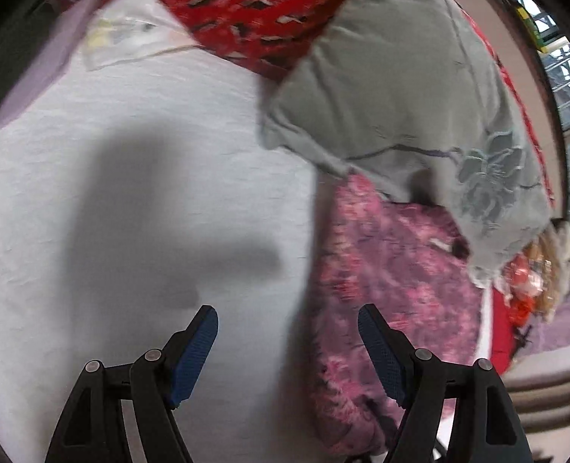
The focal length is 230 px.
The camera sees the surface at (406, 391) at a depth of 5.9 centimeters.
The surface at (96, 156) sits 14.4 centimeters from the camera.
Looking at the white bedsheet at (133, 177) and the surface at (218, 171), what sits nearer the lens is the white bedsheet at (133, 177).
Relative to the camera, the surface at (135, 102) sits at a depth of 18.4 centimeters.
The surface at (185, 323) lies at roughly 13.5 centimeters from the camera.
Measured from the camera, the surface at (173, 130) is 19.3 centimeters away.
